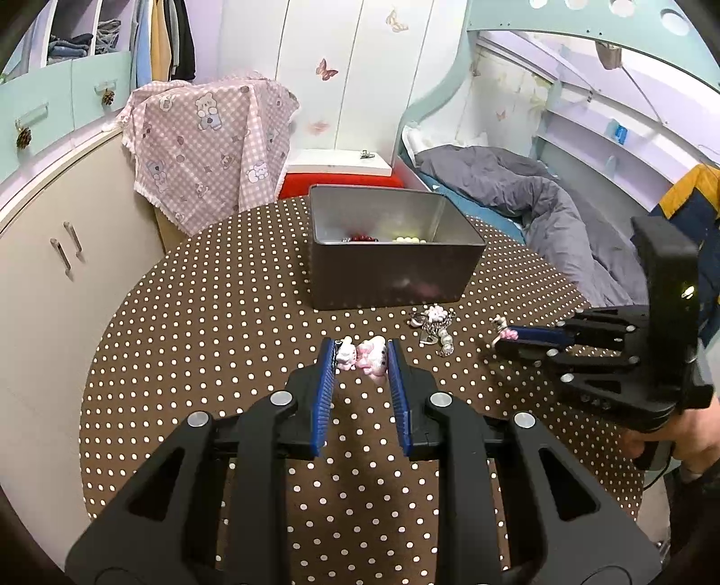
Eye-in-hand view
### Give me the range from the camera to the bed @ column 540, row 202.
938 mm

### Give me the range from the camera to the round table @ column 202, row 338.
183 mm

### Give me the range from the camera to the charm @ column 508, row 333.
191 mm

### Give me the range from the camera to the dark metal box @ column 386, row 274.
211 mm

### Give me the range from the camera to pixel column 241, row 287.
229 mm

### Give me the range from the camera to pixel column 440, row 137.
1584 mm

